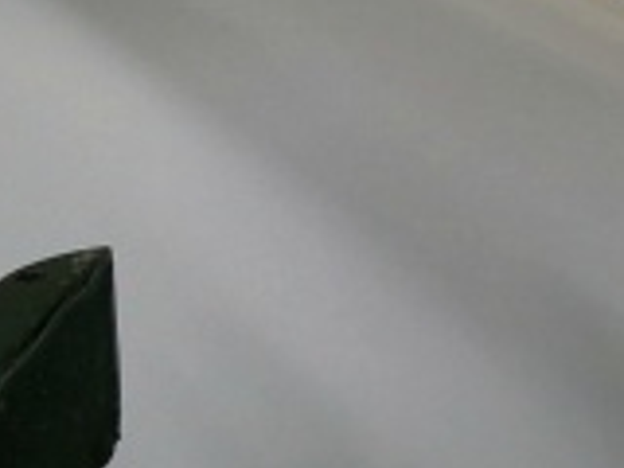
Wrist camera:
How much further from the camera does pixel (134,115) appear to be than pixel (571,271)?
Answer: about 45 mm
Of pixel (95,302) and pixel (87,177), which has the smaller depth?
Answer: pixel (95,302)
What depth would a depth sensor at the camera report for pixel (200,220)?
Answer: about 200 mm
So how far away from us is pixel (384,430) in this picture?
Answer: about 162 mm
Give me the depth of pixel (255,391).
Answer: about 170 mm
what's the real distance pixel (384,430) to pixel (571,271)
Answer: about 54 mm
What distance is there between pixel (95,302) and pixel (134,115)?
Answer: about 142 mm
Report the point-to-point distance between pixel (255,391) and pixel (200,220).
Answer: about 48 mm
